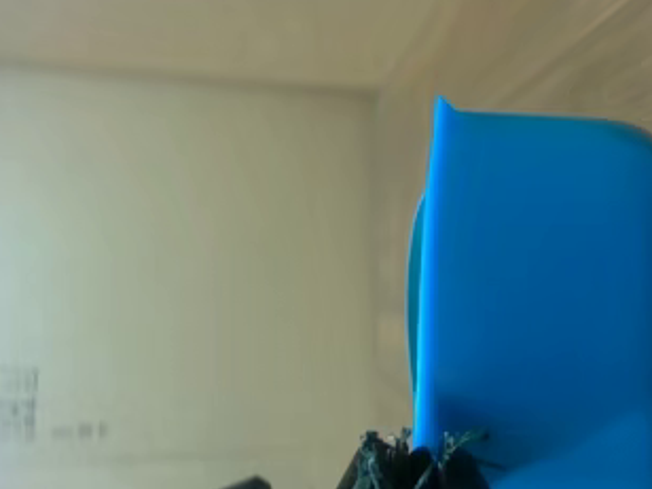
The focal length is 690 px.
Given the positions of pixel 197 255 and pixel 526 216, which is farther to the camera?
pixel 197 255

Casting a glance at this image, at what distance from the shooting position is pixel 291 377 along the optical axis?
117.6 centimetres

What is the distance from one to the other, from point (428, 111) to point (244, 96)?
420 millimetres

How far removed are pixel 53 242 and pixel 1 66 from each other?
269mm

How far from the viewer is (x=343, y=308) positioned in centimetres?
119.4

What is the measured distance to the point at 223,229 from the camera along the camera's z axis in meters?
1.147

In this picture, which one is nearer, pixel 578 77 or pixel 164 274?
pixel 578 77

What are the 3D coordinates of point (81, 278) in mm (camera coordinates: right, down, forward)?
(-361, 50, 1104)

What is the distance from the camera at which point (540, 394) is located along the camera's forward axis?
0.101 metres

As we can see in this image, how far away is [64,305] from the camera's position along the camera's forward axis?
3.606 feet

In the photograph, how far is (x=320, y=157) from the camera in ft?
3.874

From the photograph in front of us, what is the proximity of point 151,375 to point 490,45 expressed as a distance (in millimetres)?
773

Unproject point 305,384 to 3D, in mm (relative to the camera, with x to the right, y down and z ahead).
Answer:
(-29, 235, 1182)

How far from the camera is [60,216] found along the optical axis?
1.096 metres

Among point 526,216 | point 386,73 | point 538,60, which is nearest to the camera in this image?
point 526,216

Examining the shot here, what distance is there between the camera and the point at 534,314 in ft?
0.338

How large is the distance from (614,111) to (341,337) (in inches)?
33.71

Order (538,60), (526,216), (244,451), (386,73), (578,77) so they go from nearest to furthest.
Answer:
(526,216), (578,77), (538,60), (386,73), (244,451)

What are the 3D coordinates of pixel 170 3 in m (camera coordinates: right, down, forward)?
(-0.180, -0.286, 0.840)

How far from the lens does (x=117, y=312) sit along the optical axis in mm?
1116

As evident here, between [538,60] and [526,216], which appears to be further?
[538,60]

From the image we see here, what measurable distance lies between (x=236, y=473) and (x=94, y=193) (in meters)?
0.492

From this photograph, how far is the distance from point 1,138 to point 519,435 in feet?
3.666
